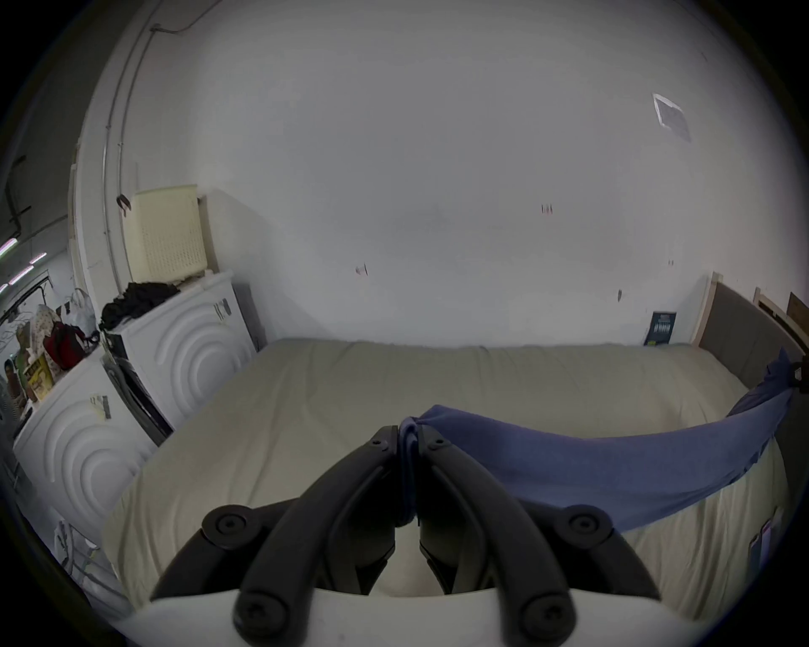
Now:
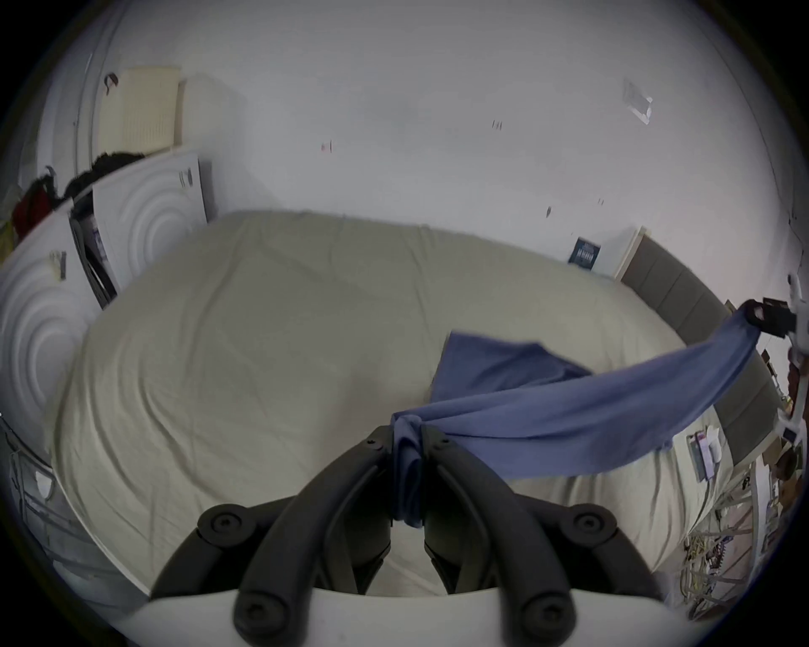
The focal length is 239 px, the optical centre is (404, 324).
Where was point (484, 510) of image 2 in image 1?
on the gripper
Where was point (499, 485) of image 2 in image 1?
on the gripper
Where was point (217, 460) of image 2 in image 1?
out of view
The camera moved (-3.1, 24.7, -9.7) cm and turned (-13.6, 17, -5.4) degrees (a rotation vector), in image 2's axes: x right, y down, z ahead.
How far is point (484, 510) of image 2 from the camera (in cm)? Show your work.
In image 1: it moves with the camera, so can't triangulate
Depth ≈ 4.9 cm
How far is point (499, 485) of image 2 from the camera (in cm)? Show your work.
In image 1: it moves with the camera, so can't triangulate
Depth ≈ 5.9 cm
